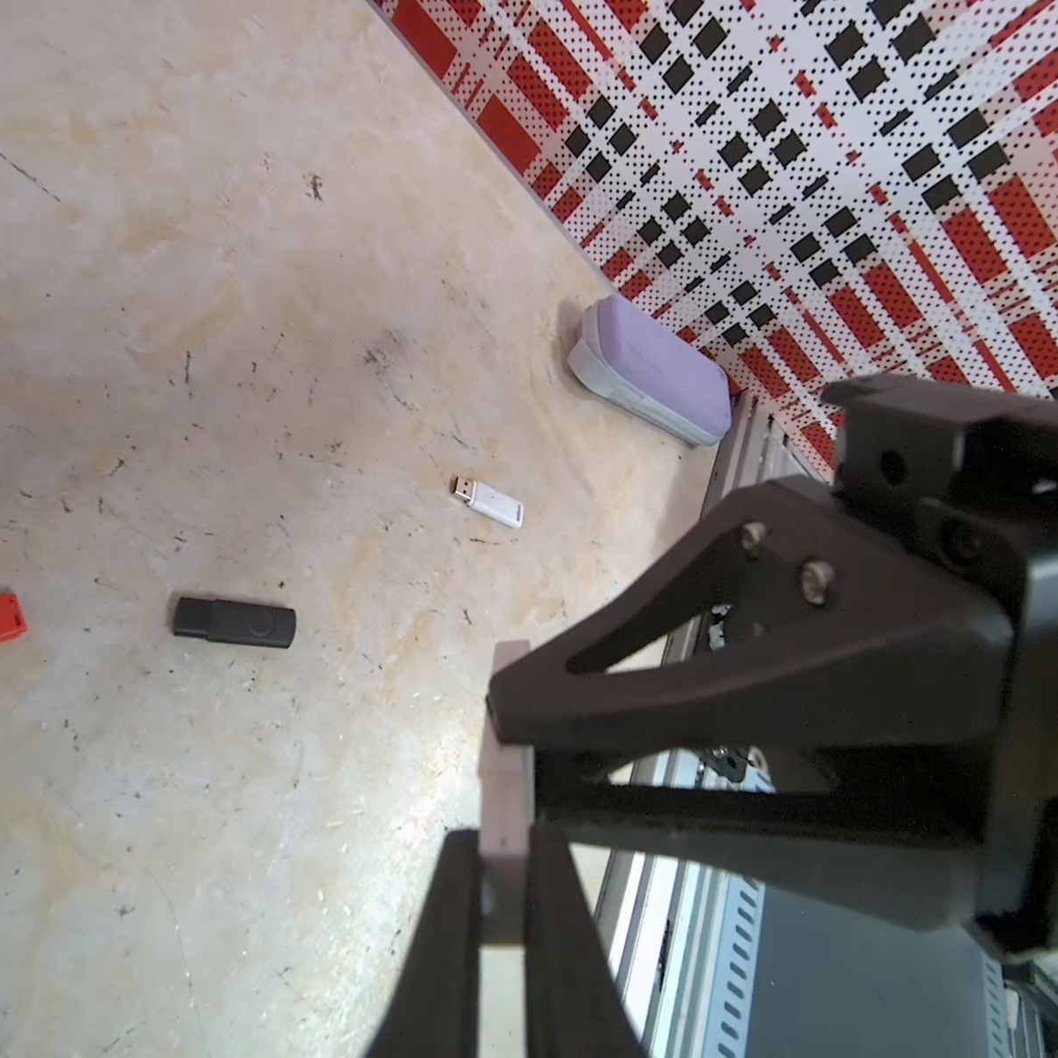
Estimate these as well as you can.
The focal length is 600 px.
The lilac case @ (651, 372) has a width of three inches.
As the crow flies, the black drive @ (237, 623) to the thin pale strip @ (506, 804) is nine inches.
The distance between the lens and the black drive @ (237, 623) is eleven inches.
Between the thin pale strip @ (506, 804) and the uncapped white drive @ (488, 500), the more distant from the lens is the uncapped white drive.
